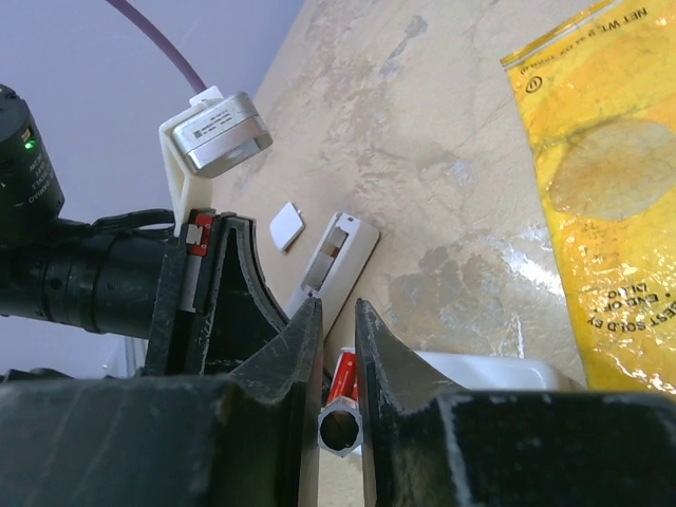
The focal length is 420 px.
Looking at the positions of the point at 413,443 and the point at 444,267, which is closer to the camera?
the point at 413,443

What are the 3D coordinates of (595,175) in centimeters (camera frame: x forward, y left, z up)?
(16.2, -9.8, 3.3)

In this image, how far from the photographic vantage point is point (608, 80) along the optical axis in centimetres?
17.8

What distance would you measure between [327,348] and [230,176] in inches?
14.87

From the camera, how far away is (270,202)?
441 mm

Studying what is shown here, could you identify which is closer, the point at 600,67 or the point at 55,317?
the point at 600,67

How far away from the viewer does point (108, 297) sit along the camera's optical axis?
0.205 m

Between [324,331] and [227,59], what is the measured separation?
521mm

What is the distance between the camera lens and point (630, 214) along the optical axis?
146 mm

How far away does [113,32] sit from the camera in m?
0.554

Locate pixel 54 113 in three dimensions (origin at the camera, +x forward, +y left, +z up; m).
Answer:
(0.556, 0.396, 0.198)

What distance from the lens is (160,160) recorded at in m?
0.635

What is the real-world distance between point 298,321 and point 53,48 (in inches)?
24.65

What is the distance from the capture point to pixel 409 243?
25.6 centimetres

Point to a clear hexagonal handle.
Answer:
[340,429]

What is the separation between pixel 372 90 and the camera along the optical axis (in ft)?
1.189

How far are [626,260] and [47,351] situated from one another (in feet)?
2.639
